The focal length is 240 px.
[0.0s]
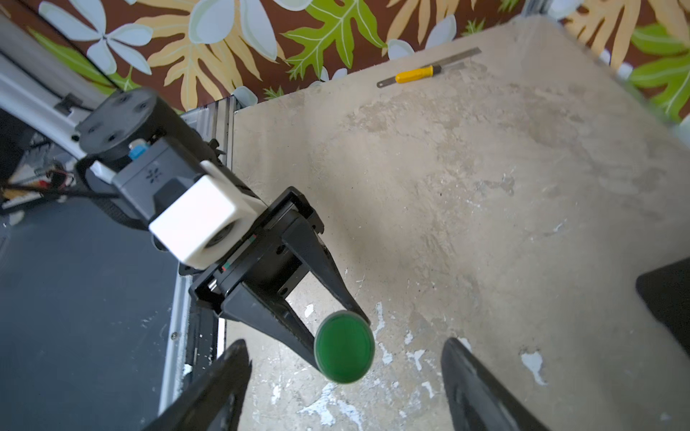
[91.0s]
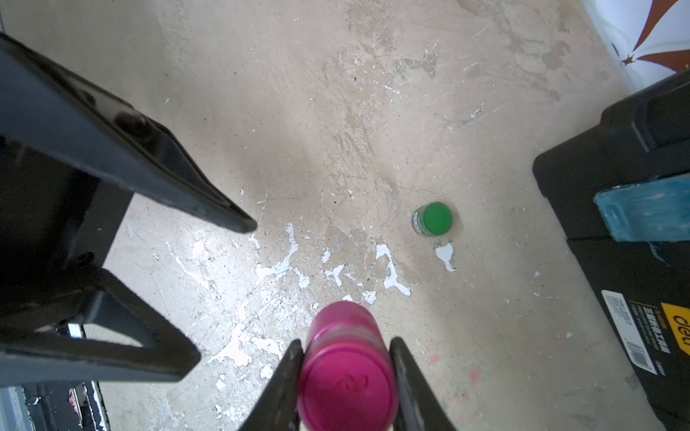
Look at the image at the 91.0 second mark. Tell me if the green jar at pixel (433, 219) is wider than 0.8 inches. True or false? True.
